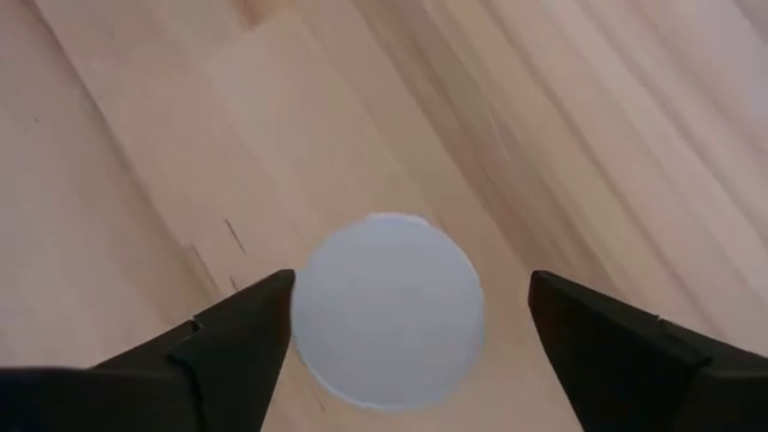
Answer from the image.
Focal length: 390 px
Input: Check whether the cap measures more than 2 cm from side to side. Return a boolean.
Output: true
